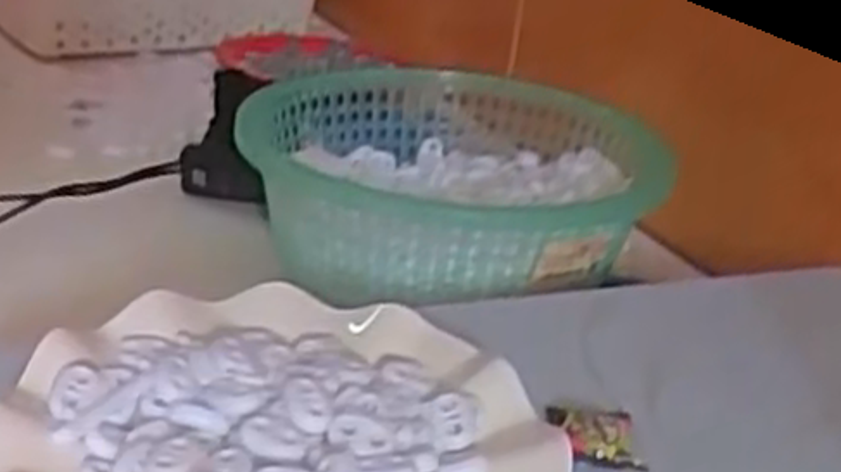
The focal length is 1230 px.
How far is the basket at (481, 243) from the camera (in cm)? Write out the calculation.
Opposite edges: (242, 154), (674, 154)
True span ≈ 23.6 cm
Span in the image = 674 - 242 = 432 px
Distance = focal length × true span / span in the image = 1230 × 23.6 / 432 = 67.2 cm
